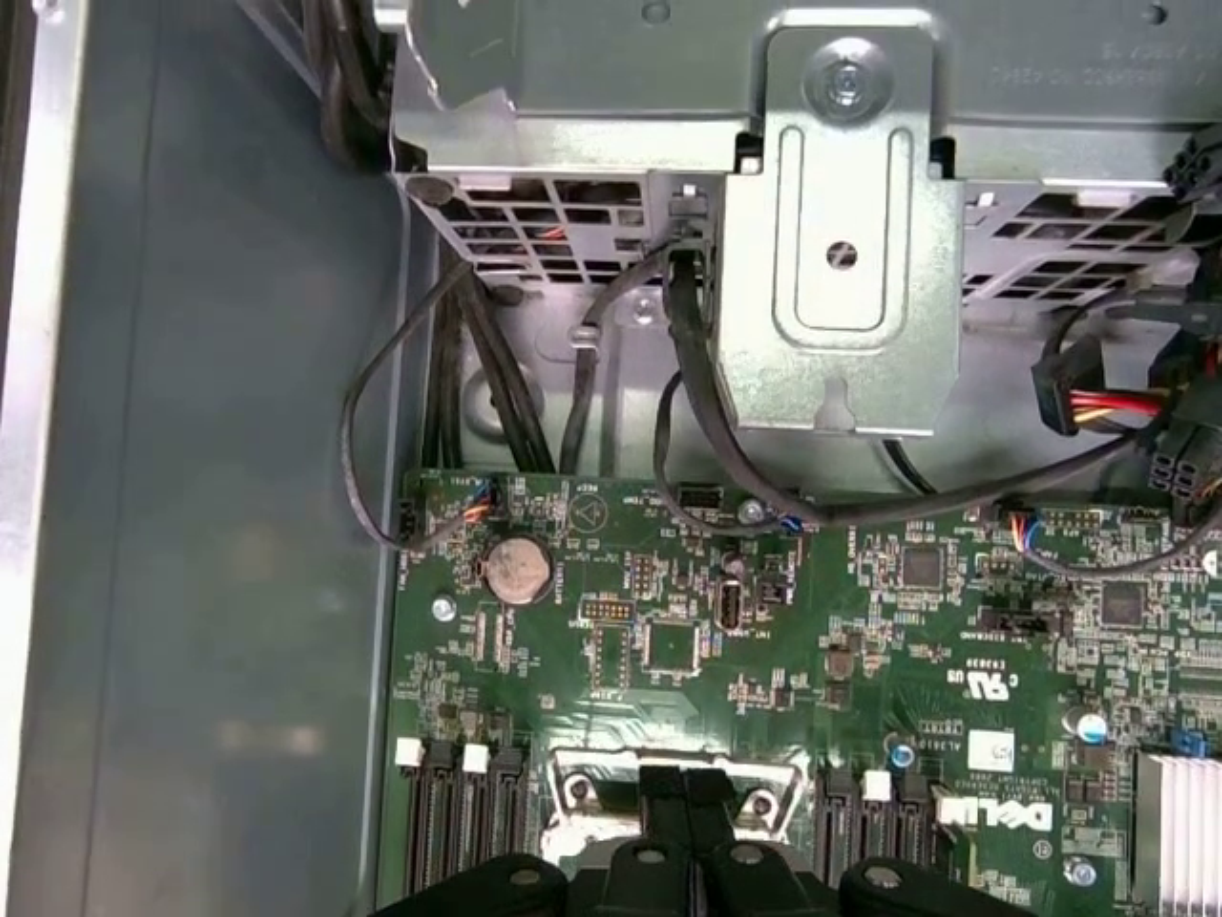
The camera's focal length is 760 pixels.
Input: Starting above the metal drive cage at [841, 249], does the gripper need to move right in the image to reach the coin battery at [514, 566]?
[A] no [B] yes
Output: [A] no
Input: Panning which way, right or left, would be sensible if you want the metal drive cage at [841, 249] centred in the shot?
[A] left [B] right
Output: [B] right
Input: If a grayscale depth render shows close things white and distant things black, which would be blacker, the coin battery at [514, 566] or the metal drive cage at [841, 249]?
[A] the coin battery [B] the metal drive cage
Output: [A] the coin battery
